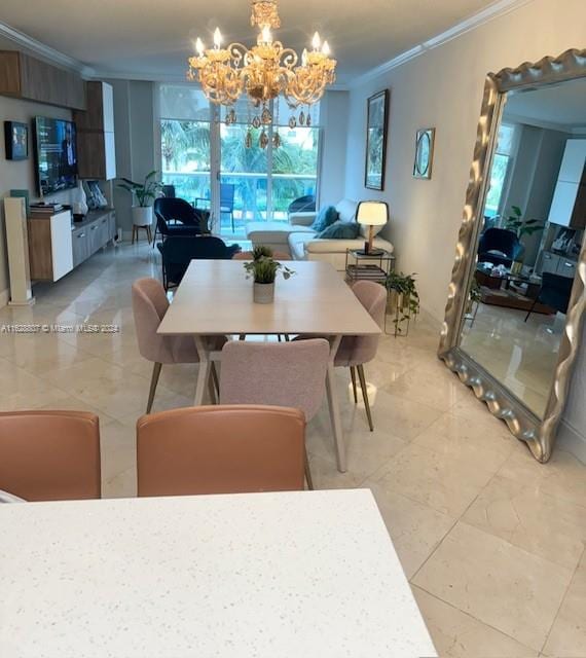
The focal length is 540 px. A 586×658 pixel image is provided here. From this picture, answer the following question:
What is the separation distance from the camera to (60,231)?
549 centimetres

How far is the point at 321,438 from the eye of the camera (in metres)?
2.96

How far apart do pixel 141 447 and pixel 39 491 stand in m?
0.28

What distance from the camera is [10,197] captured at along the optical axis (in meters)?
5.01

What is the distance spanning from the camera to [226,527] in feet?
3.64

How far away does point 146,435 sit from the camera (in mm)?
1405

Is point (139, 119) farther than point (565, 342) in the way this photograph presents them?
Yes

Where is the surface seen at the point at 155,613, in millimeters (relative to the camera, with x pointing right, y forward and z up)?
(-227, 893, -471)

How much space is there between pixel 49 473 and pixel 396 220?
528 centimetres

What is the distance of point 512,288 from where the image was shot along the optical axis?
3.49 meters

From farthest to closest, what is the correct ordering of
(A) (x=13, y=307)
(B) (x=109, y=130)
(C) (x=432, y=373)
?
(B) (x=109, y=130) → (A) (x=13, y=307) → (C) (x=432, y=373)

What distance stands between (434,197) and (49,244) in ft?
12.2

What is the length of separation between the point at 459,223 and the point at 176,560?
3940mm

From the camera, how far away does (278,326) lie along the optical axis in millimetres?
2488

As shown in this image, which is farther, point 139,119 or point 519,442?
point 139,119

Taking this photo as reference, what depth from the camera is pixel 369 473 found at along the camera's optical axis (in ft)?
8.73

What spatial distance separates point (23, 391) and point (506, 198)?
330 cm

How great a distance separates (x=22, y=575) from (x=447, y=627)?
1.43m

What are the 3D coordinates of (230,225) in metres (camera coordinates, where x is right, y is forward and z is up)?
(-1.09, 9.45, 1.81)

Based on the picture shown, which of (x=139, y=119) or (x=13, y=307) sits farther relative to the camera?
(x=139, y=119)

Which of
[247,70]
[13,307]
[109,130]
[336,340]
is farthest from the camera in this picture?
[109,130]

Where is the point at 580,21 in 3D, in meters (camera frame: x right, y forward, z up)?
(1.56, 2.94, 1.68)

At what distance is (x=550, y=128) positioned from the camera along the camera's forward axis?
3.09 m
